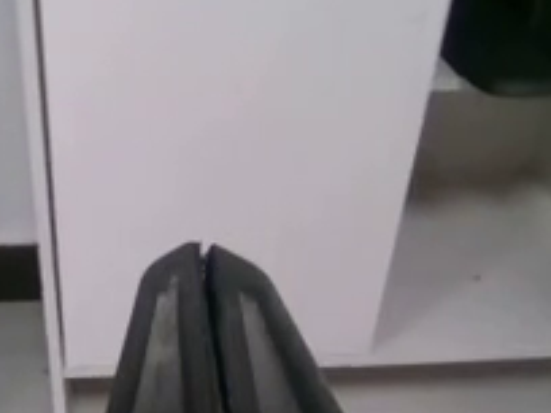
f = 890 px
Prompt: Which one is closer to the lens, point (9,6) or point (71,327), in this image?
Response: point (71,327)

Prompt: Guess how far point (484,411) is from the lens. Answer in inches. Leave out the unit.
Response: 31.8

Prompt: please estimate depth for point (390,14)
Answer in inches. Leave out the unit.
Response: 21.8

Prompt: Quick one: depth of point (409,163)? Answer in inches. Leave out the unit.
Response: 24.1

Prompt: Distance from point (484,411) to point (9,6)? Answer in inches. Leave out the unit.
Response: 21.6

Prompt: Which one is more distant from the lens: point (530,333) or point (155,152)?
Response: point (530,333)

